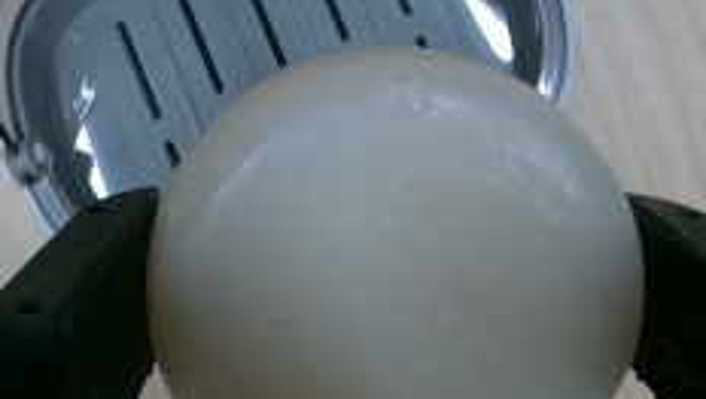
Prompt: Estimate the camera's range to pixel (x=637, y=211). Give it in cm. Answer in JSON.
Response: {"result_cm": 9.3}

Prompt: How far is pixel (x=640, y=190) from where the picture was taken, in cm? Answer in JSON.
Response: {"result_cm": 22.1}

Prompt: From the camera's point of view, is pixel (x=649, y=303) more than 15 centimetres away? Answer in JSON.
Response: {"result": false}

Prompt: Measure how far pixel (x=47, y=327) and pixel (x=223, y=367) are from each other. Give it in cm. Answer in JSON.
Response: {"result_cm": 2.6}

